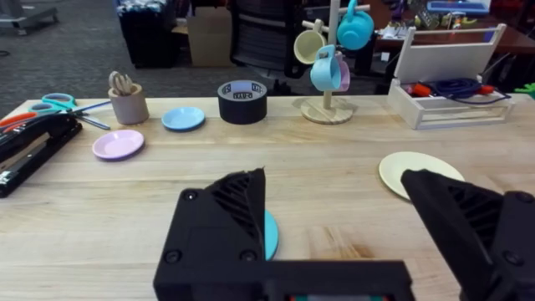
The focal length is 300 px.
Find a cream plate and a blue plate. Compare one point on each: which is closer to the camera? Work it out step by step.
Cream plate: at (399, 161), depth ≈ 47.6 cm
Blue plate: at (182, 118), depth ≈ 57.8 cm
Comparison: 47.6 < 57.8
Closer: cream plate
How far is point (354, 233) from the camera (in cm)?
36.4
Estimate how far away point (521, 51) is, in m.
1.261
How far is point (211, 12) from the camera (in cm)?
280.2
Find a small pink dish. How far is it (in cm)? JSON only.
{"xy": [119, 143], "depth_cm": 51.1}
